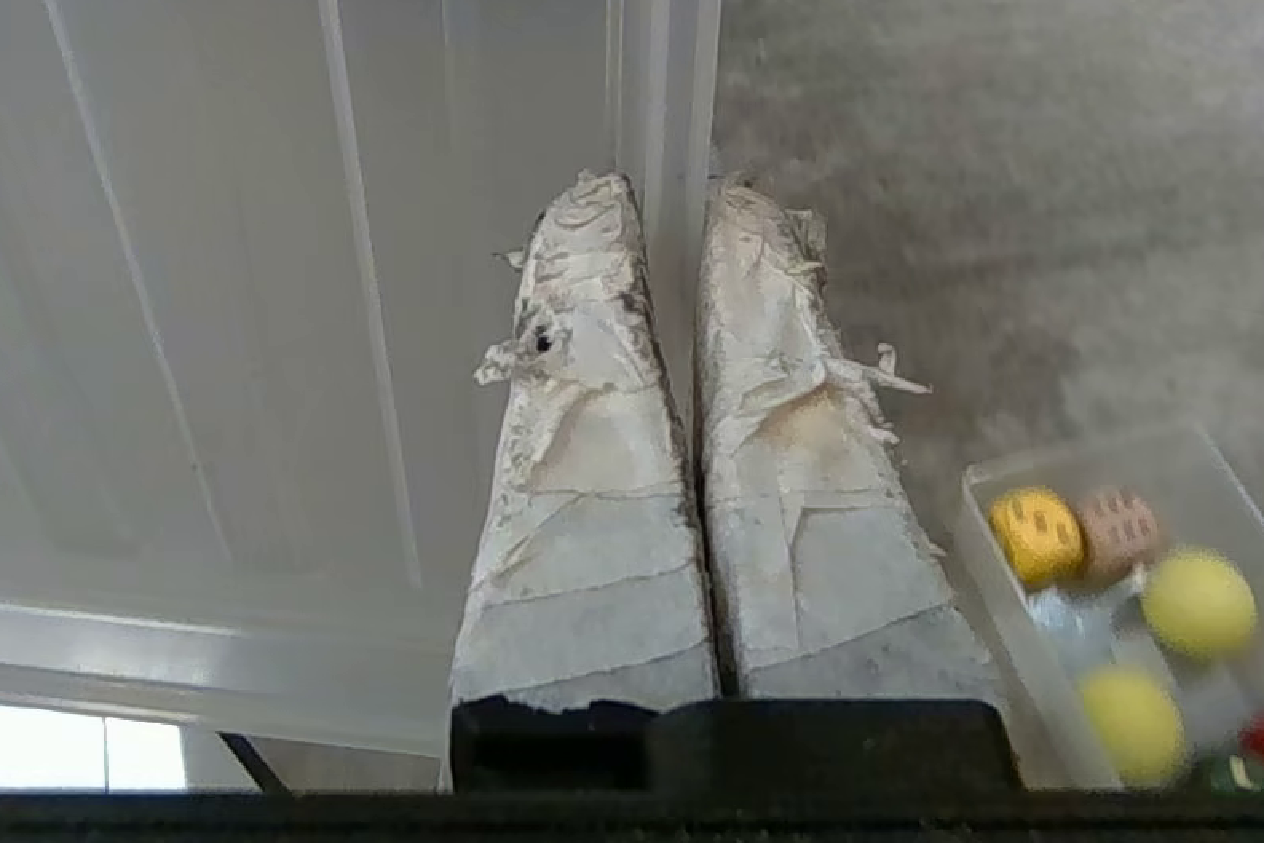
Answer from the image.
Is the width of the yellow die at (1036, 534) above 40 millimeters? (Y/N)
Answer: Y
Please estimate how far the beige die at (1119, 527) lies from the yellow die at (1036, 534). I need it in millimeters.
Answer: ~56 millimeters
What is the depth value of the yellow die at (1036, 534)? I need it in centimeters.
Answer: ~66.7 centimeters
